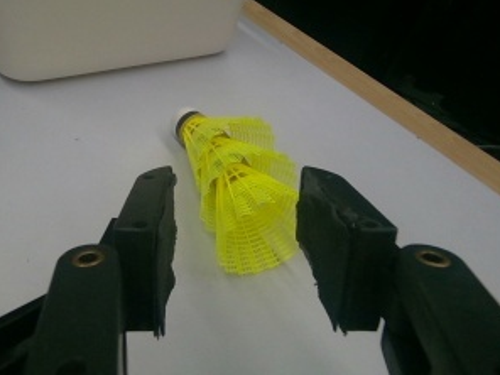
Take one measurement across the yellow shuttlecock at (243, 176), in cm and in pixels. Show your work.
Actual span ≈ 10.1 cm
Endpoints: (226, 116), (270, 269)
Apparent span = sqrt((270 - 226)^2 + (269 - 116)^2) = 159 px
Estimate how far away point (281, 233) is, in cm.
22.3
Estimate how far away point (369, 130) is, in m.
0.36
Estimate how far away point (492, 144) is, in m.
1.48
